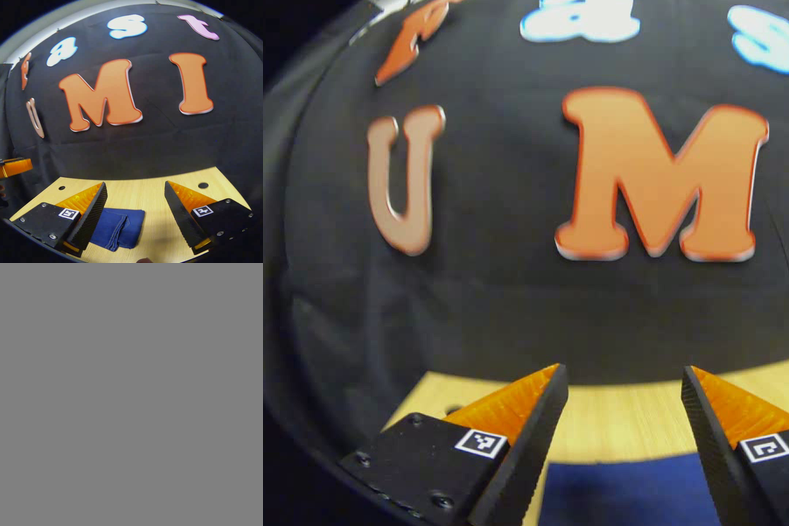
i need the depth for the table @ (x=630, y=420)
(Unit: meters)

0.487 m

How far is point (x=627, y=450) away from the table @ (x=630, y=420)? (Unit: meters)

0.098 m

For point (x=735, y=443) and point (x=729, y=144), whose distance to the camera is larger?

Point (x=729, y=144)

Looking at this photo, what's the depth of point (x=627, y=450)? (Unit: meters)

0.400 m

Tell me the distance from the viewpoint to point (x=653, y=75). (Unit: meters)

0.332 m

